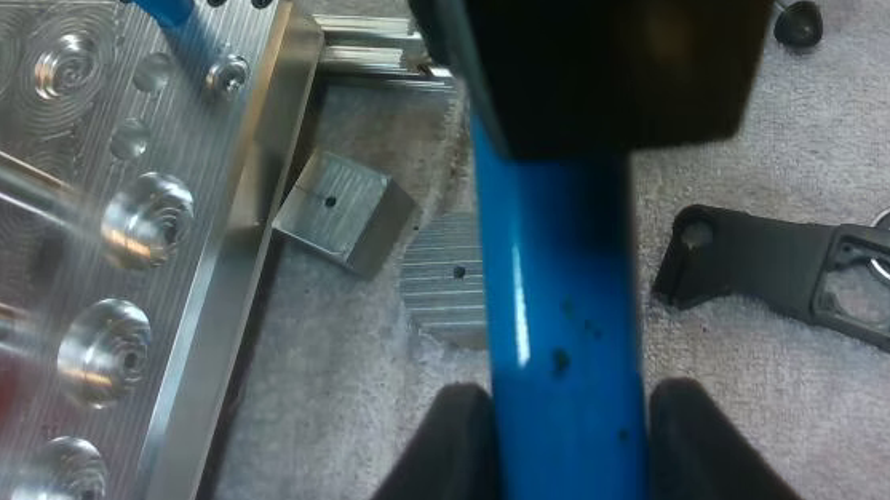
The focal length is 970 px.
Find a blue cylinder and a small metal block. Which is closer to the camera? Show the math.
Blue cylinder: pixel (556, 219), depth: about 8.6 cm
Small metal block: pixel (345, 211), depth: about 39.8 cm
Compare the depths: 8.6 < 39.8
Closer: blue cylinder
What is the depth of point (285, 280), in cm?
42.6
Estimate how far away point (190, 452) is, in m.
0.372
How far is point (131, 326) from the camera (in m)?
0.372
